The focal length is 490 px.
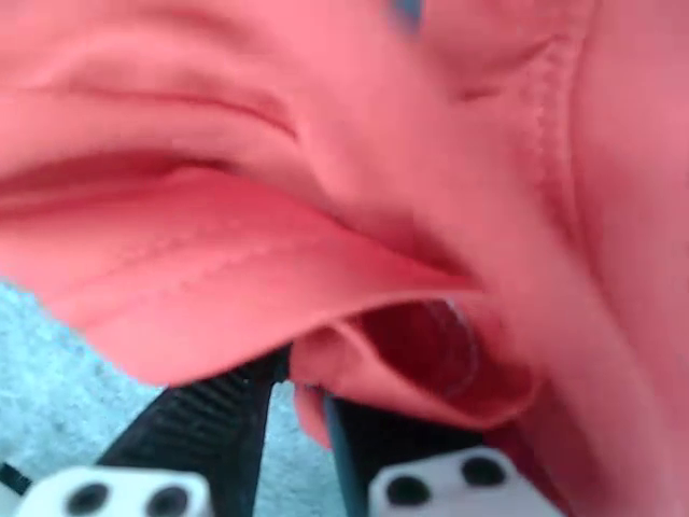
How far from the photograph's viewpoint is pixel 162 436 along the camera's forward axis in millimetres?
84

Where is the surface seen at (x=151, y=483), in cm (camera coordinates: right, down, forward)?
(-2.7, 3.4, 7.2)

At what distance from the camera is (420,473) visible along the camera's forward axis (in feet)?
0.24

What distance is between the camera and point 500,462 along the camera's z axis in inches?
3.00

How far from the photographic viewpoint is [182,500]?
2.84 inches

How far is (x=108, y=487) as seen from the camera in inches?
2.83

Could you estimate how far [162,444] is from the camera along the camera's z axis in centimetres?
8.2

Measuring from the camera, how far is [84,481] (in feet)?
0.24

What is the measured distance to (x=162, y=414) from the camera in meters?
0.09

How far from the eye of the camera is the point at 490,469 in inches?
3.00
